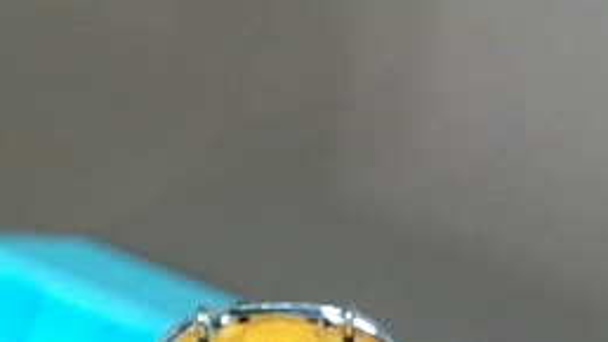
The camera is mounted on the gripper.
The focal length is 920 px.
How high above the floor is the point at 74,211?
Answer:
0.0cm
